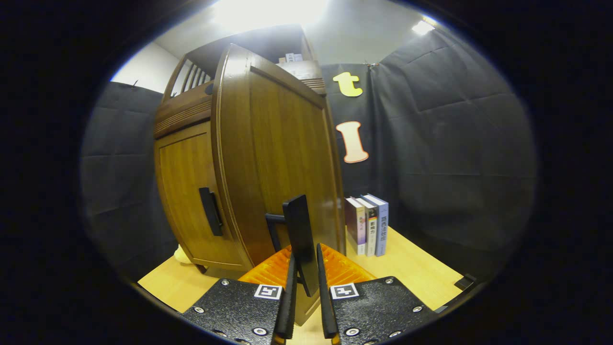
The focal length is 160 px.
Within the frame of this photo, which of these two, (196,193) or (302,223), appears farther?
(196,193)

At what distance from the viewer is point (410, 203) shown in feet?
2.441

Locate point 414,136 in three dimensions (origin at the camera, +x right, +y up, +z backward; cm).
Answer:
(60.3, 25.2, -69.5)

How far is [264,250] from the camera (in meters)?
0.152

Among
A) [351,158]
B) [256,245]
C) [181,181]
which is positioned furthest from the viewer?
[351,158]

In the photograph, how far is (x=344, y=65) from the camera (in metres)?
1.023

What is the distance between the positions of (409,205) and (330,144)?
0.735 meters

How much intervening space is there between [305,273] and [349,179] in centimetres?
105.9

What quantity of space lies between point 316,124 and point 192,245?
1.774 ft

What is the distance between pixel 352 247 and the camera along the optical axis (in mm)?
620

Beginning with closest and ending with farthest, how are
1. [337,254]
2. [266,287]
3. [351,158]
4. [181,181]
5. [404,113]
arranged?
1. [266,287]
2. [337,254]
3. [181,181]
4. [404,113]
5. [351,158]

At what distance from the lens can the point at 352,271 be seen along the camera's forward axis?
85 millimetres

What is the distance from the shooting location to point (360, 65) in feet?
3.287

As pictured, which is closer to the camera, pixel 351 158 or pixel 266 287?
pixel 266 287

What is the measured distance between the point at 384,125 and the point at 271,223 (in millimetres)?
1092

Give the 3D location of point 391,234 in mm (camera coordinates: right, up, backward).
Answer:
(429, -334, -647)

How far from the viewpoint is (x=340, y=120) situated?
42.54 inches

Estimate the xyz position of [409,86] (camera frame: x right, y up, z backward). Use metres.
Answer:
(0.617, 0.618, -0.624)

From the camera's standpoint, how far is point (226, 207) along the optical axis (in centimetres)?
13.4

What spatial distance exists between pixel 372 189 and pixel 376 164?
0.723 feet

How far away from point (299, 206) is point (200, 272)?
0.645 meters

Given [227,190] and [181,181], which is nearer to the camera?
[227,190]

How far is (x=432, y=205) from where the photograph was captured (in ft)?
1.922
